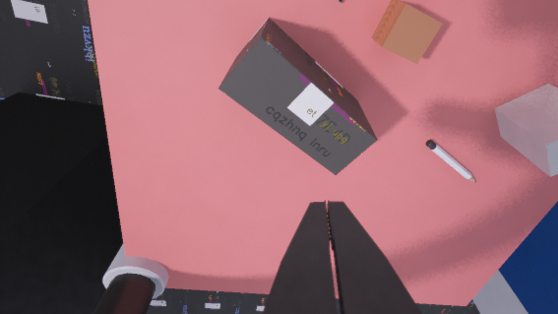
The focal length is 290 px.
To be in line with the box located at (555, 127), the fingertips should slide 24.7cm right.
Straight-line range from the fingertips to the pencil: 29.6cm.
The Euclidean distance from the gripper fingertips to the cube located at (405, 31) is 19.3cm.
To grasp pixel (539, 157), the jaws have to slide right.
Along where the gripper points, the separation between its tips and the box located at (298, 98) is 11.4cm.
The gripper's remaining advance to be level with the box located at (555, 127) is 13.9cm.
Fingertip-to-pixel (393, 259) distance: 41.8cm.
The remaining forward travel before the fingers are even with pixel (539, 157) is 13.4cm.
